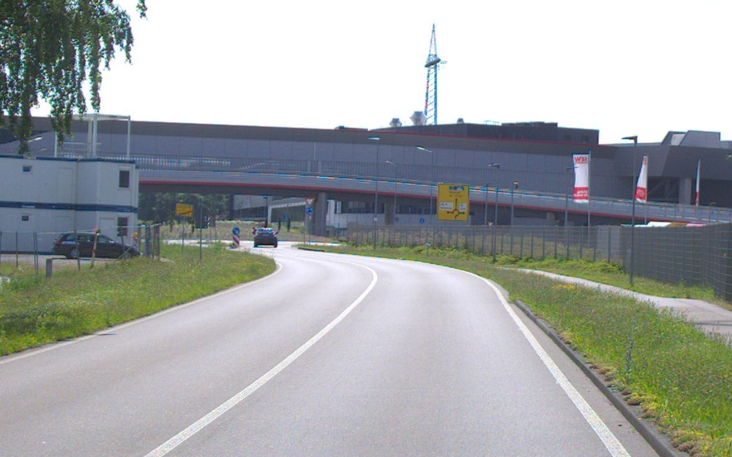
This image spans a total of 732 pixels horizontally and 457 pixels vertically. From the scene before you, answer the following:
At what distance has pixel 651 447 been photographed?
15.3 meters

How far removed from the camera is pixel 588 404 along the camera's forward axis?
63.4 feet

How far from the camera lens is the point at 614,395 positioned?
793 inches

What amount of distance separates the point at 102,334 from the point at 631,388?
13.2 m

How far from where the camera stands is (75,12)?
39.4 meters

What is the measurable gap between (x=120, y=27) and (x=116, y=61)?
7.44 feet

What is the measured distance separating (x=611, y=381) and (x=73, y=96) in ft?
71.3

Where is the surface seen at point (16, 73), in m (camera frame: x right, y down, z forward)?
(-6.03, -2.66, 37.75)

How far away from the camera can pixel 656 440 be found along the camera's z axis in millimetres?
15801

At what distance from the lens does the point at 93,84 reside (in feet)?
137

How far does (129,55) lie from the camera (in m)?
42.3

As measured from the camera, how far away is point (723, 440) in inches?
555

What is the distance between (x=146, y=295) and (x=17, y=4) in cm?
663

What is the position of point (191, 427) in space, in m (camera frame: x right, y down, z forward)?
(-1.36, 1.55, 17.04)

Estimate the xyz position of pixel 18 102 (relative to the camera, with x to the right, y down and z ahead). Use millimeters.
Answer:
(-6264, -2259, 39464)

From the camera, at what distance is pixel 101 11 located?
39554mm
